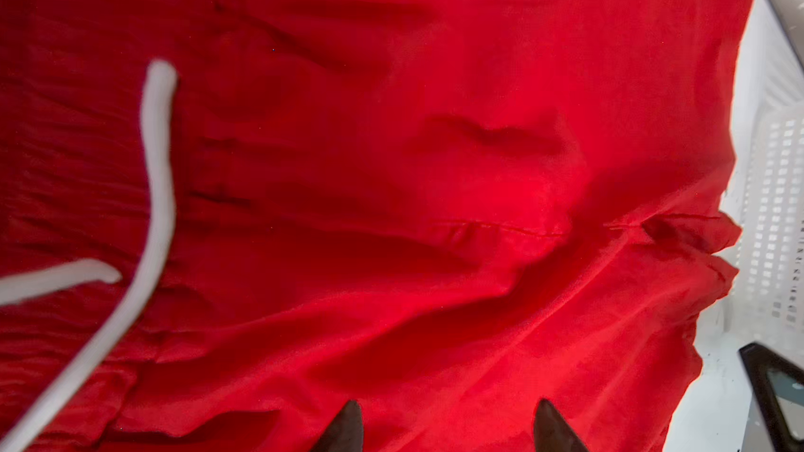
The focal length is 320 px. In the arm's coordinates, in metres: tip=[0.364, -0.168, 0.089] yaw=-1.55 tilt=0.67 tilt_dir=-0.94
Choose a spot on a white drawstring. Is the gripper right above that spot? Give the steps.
White drawstring: pixel (156, 175)
Spot straight below the gripper: (367, 338)
Offset right in the image: about -0.070 m
Offset up in the image: about 0.067 m
Image right, in the arm's axes = (cos(yaw), sin(yaw)) = (cos(-1.55), sin(-1.55)) = (0.021, -1.000)
Image up, in the arm's axes = (-sin(yaw), cos(yaw)) = (1.000, 0.021)
Move = offset right * image right + offset up * image up = -0.070 * (0.021, -1.000) + 0.067 * (1.000, 0.021) = (0.066, 0.071) m
New position = tip + move = (0.364, -0.168) + (0.066, 0.071) = (0.430, -0.097) m
Length of the move = sqrt(0.066^2 + 0.071^2) = 0.097 m
Lined up (within 0.02 m)? 0.097 >= 0.02, so no
